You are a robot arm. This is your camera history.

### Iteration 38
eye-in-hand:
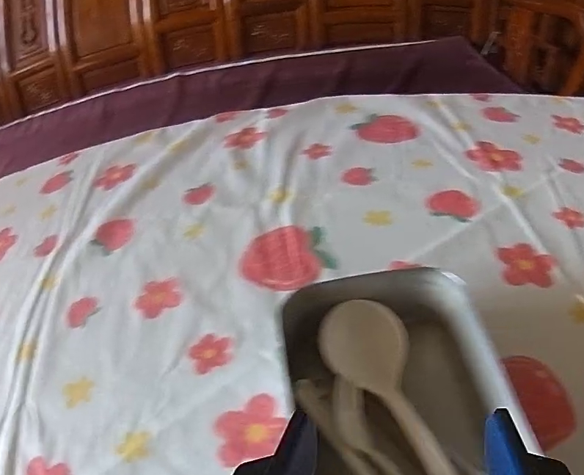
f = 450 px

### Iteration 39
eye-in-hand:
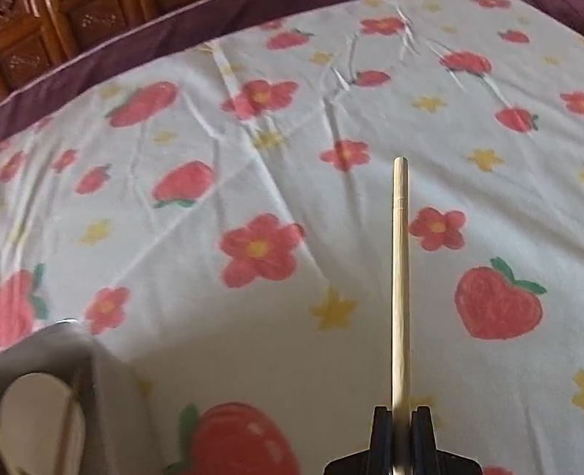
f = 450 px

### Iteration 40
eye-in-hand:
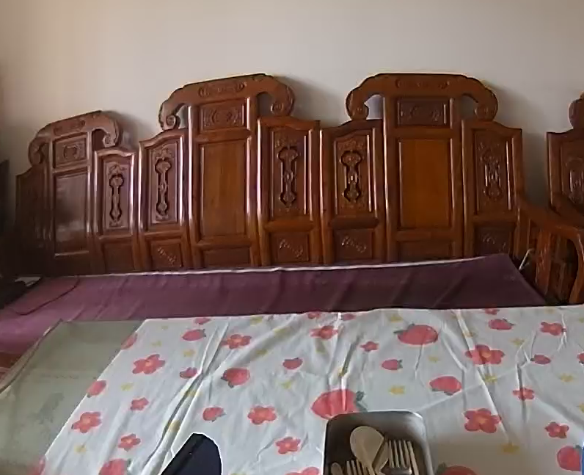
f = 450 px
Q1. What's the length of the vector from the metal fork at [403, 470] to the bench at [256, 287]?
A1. 37.7 inches

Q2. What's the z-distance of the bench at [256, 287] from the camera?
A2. 55.1 inches

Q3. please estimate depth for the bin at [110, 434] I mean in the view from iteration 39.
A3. 6.6 inches

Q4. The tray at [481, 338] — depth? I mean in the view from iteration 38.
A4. 9.8 inches

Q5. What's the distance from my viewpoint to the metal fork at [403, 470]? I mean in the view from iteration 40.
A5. 18.9 inches

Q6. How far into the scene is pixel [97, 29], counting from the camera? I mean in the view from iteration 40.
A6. 64.8 inches

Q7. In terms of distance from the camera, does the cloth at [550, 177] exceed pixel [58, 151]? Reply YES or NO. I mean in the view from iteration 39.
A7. NO

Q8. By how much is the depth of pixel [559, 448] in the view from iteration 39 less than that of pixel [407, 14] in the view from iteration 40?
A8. 50.2 inches

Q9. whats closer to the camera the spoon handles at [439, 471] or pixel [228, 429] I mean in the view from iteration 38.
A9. The spoon handles at [439, 471]

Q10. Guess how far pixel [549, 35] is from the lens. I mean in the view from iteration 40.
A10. 53.0 inches

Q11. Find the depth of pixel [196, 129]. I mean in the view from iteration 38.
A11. 23.8 inches

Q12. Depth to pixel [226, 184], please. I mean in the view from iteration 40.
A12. 64.0 inches

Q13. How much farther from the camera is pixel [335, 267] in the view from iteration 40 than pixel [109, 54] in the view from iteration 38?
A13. 13.5 inches

